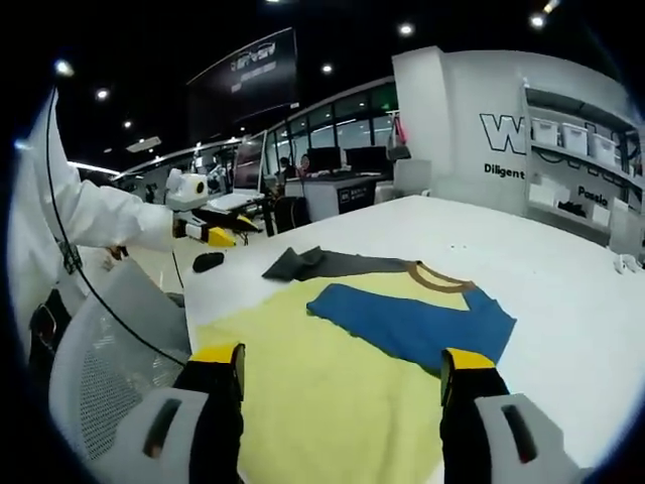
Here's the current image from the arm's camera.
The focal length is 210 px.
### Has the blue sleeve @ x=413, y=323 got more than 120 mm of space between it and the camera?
yes

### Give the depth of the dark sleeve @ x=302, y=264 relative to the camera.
444 mm

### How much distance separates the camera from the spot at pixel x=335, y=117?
4006 mm

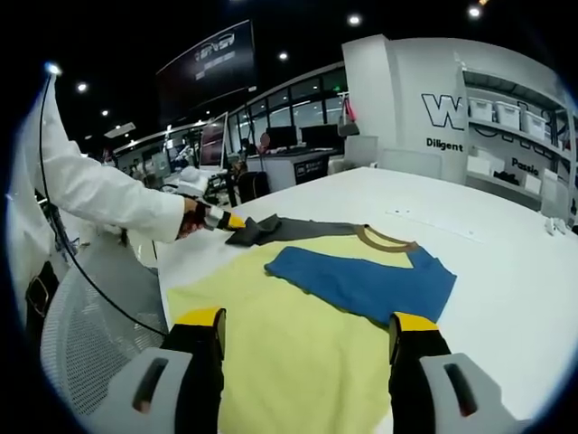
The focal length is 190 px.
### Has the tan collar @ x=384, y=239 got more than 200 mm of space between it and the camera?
yes

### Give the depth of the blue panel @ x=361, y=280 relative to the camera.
274 mm

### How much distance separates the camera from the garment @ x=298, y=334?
208 mm

